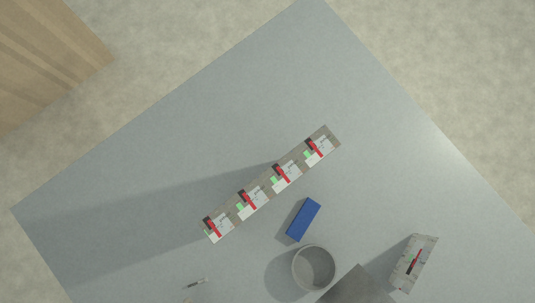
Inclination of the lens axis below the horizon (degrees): 81
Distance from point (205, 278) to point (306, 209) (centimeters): 23
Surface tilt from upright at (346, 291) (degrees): 50
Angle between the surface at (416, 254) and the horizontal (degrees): 90
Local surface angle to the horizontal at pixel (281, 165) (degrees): 0
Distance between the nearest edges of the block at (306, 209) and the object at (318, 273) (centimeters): 1
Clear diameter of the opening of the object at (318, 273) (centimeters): 8
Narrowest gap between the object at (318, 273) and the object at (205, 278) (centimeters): 16
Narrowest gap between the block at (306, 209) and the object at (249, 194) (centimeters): 4
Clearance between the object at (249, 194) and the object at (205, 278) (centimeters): 10
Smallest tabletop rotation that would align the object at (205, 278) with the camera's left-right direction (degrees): 20
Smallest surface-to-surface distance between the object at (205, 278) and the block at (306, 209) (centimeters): 17
